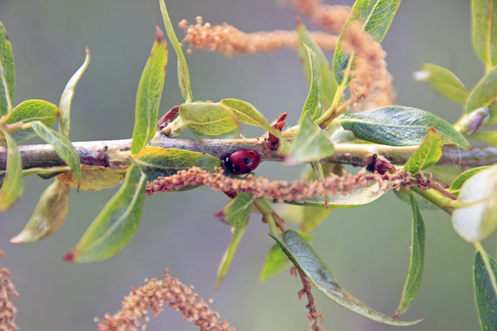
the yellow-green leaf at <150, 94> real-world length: 18 mm.
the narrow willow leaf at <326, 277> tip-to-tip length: 25 mm.
